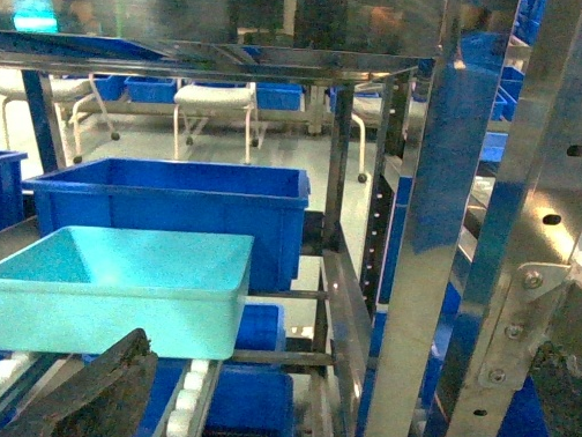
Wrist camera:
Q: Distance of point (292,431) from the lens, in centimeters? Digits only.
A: 86.0
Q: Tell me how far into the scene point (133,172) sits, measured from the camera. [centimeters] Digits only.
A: 110.4
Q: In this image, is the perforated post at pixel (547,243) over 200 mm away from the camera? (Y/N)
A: Y
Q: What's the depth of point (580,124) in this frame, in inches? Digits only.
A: 10.9
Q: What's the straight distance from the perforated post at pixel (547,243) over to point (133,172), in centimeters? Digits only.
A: 96.5
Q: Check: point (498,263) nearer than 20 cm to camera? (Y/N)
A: N
